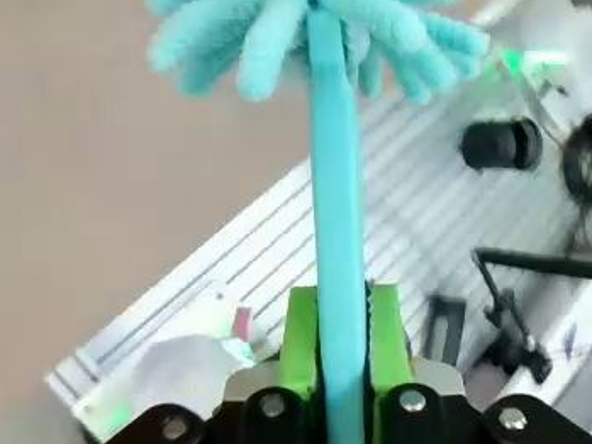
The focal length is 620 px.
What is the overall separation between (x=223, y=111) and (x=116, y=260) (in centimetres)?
17.5

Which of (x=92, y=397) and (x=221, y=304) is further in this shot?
(x=221, y=304)

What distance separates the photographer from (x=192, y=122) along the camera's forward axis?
22.57 inches

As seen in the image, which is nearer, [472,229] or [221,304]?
[221,304]

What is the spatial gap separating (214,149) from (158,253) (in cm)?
11.3

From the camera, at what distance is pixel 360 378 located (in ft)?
0.394

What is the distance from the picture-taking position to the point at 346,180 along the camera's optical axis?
0.394 ft

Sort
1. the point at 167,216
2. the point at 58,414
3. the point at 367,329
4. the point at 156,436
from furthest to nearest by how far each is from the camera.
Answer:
the point at 58,414
the point at 167,216
the point at 367,329
the point at 156,436

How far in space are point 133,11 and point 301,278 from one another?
0.421 m

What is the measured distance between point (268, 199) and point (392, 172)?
0.660 feet

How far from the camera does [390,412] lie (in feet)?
0.346

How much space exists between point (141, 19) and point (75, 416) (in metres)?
0.455

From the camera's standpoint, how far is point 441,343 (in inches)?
35.98

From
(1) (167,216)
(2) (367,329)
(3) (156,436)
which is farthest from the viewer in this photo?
(1) (167,216)

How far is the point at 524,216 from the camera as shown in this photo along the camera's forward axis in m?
1.039

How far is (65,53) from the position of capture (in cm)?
50.6

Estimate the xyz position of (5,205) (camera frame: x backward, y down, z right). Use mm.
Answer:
(-496, -10, -252)

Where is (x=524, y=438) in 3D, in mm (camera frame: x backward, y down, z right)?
(-96, 38, 38)

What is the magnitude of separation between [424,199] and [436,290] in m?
0.147

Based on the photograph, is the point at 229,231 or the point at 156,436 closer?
the point at 156,436

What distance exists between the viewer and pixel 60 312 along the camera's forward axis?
1.728 ft

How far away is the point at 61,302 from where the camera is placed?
52.8cm

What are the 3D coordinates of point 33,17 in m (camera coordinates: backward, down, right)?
(-0.488, -0.175, -0.234)
